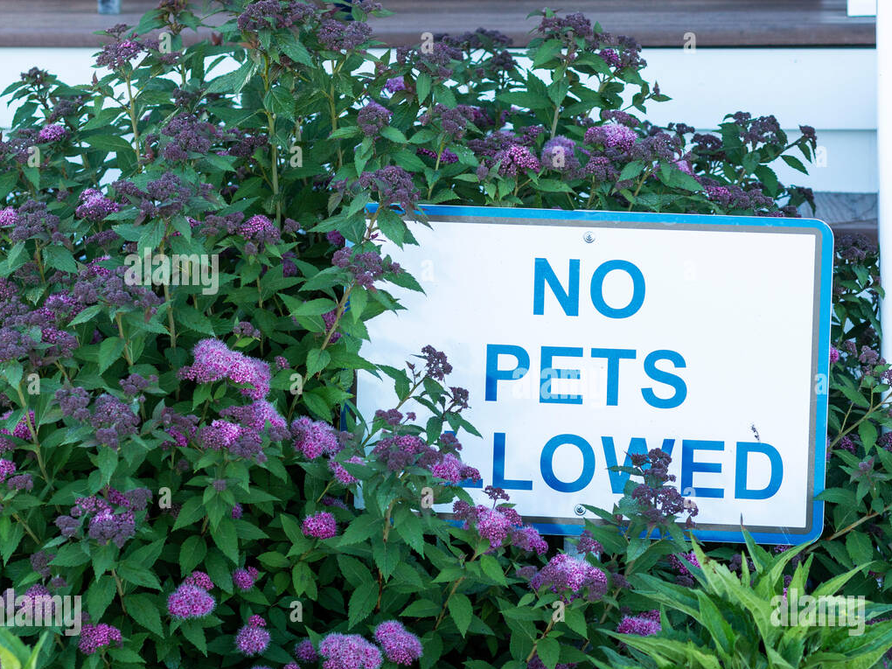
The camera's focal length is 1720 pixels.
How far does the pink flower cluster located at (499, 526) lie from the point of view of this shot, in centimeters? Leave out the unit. 145.0
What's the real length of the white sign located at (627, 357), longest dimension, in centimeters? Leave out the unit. 43.1
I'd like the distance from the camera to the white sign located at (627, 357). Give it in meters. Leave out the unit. 1.631
